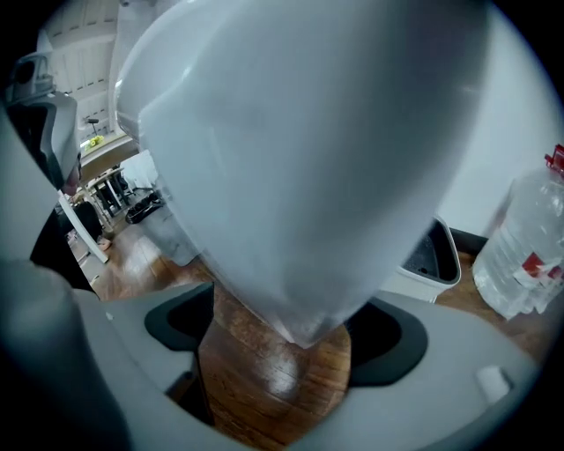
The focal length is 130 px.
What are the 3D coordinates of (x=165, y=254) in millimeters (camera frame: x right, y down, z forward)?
(-443, 125, 407)

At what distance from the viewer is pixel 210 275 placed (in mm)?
417

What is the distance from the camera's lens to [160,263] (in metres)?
0.482

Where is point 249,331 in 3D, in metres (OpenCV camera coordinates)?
(-0.078, 0.274, 0.271)

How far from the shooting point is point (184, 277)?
16.53 inches

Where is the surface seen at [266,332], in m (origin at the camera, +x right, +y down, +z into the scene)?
(-0.035, 0.269, 0.267)

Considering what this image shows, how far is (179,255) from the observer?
17.06 inches

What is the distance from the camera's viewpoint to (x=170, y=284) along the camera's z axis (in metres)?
0.394

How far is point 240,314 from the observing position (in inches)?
12.13

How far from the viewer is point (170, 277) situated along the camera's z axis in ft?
1.379

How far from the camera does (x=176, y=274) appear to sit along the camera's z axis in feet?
1.414

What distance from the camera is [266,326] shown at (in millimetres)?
278
